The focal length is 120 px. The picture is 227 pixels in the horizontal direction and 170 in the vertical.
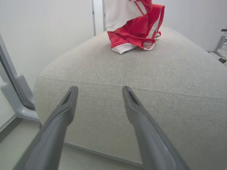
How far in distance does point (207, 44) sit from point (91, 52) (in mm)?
1297

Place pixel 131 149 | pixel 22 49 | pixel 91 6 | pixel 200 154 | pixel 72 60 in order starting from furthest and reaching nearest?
1. pixel 91 6
2. pixel 22 49
3. pixel 72 60
4. pixel 131 149
5. pixel 200 154

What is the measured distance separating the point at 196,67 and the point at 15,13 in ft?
2.33

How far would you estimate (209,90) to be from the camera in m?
0.23

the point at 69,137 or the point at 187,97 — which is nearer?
the point at 187,97

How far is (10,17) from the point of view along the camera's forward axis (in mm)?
437

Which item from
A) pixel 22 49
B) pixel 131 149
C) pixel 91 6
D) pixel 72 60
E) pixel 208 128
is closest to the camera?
pixel 208 128

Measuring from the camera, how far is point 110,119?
0.872ft

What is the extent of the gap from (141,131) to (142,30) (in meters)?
0.34

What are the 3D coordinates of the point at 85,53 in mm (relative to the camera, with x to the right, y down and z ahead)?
(-92, -103, 367)

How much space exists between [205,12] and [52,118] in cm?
143.3

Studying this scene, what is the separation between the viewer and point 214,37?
43.88 inches

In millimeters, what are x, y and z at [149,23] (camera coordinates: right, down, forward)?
(106, -181, 338)

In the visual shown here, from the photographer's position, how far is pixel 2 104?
1.485ft

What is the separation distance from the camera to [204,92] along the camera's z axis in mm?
227

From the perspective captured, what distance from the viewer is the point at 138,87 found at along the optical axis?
0.25 metres

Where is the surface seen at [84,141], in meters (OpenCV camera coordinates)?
(-0.085, 0.167, 0.337)

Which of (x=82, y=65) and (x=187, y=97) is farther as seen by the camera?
(x=82, y=65)

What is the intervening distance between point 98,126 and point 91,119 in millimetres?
25

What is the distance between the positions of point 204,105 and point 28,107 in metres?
0.72

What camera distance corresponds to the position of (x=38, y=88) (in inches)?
12.24

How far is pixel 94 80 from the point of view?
268 millimetres
